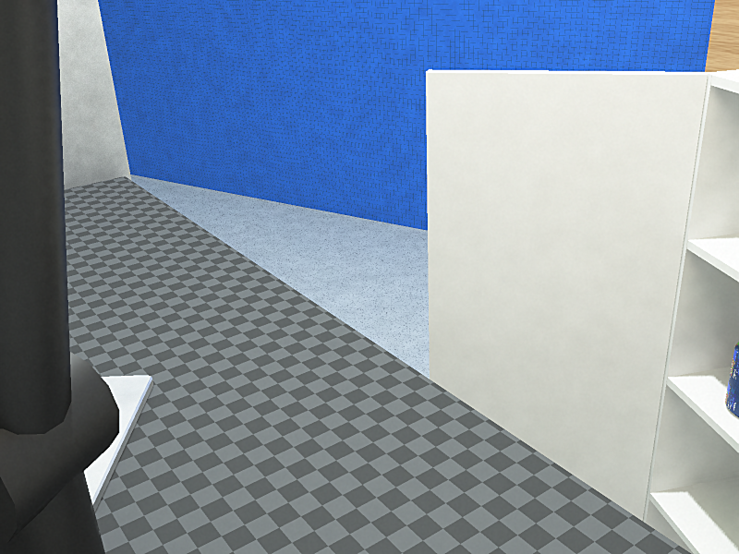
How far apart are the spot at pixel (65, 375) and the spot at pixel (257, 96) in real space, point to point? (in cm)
Around 341.6 centimeters, point to point.
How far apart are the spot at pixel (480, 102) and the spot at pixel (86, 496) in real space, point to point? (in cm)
Around 74.2 centimeters, point to point.
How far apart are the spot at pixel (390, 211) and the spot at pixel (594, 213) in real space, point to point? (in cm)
Around 249.5 centimeters, point to point.
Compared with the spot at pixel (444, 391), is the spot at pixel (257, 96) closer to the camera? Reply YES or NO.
NO.
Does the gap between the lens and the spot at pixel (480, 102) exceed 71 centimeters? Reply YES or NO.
YES.
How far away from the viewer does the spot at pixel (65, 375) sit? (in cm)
42.2 centimeters or so.
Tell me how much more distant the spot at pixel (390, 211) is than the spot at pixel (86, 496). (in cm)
Looks like 304.9 centimeters.
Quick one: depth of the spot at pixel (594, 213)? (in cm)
Roughly 104.3 centimeters.
